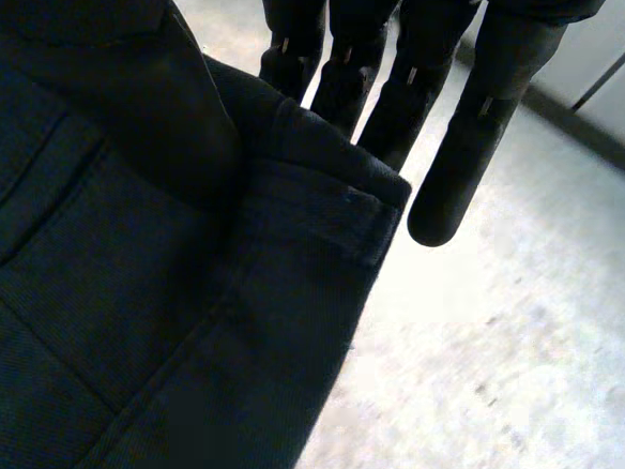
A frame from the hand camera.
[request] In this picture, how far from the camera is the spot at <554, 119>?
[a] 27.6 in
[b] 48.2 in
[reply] b
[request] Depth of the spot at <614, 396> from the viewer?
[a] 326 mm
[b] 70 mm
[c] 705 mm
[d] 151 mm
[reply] c
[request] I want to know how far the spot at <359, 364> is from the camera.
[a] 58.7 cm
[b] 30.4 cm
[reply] a
